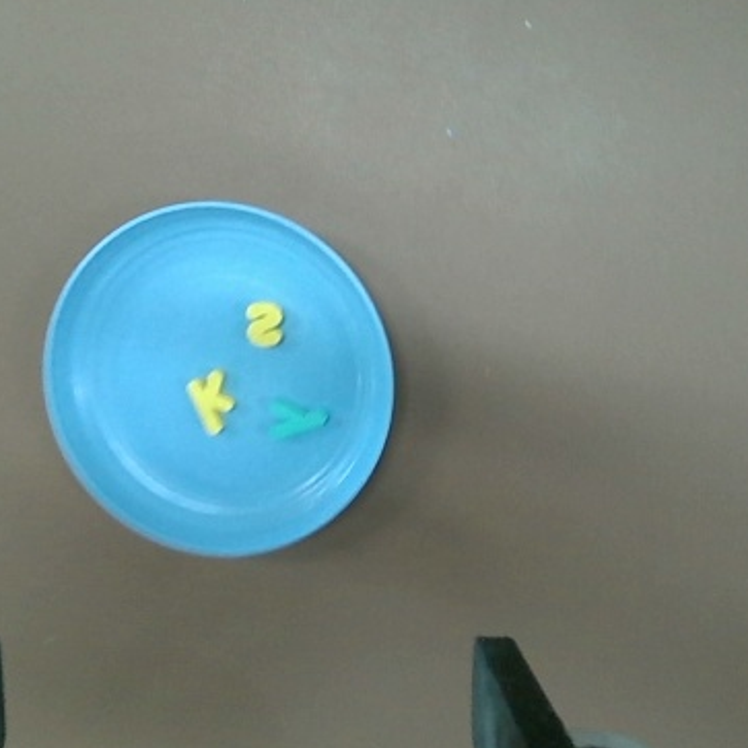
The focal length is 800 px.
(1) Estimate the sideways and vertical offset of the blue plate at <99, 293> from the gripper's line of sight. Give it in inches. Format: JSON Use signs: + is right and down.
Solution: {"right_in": -3.8, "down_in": -2.8}
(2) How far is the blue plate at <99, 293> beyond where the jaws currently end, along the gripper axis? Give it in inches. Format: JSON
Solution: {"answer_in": 11.5}
